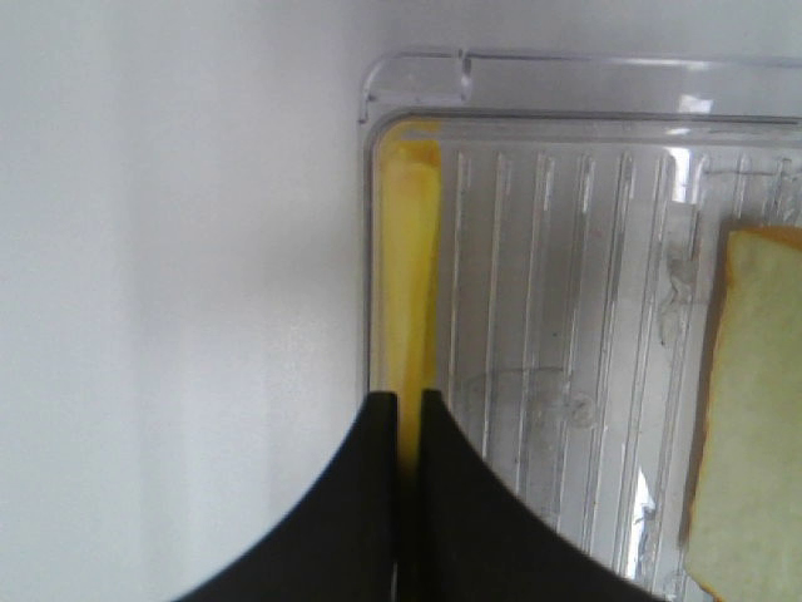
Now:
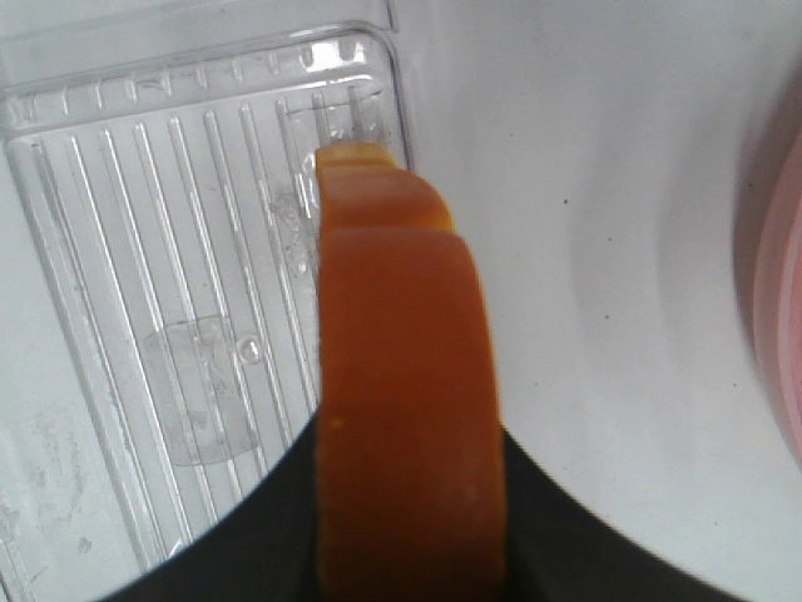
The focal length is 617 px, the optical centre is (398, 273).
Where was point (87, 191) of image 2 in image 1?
[464, 213]
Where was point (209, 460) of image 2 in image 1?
hidden
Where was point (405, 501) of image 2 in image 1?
moved
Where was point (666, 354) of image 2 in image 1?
out of view
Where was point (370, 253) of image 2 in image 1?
moved
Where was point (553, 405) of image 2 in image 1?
out of view
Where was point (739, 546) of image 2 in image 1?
out of view
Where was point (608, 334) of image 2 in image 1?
out of view
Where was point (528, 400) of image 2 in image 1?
out of view
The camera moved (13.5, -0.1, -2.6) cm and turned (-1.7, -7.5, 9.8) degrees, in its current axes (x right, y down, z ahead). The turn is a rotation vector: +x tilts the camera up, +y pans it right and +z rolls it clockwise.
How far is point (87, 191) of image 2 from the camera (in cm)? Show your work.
In image 1: (464, 213)
Lens distortion: small
Corrected for the turn = (464, 213) rotated by (1.7, 7.5, -9.8) degrees = (534, 175)
Disparity in x = 534 − 87 = 447 px
Pixels from centre = 534 − 398 = 136 px
Depth = (focal length × move right − pixels from centre × move ahead) ÷ disparity = (617 × 13.5 − 136 × (-2.6)) ÷ 447 = (8329.5 − (-353.6)) ÷ 447 = 8683.1 ÷ 447 = 19.4 cm
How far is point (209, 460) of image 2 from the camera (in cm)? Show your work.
In image 1: hidden, so can't triangulate
Depth by eye ≈ 21.8 cm
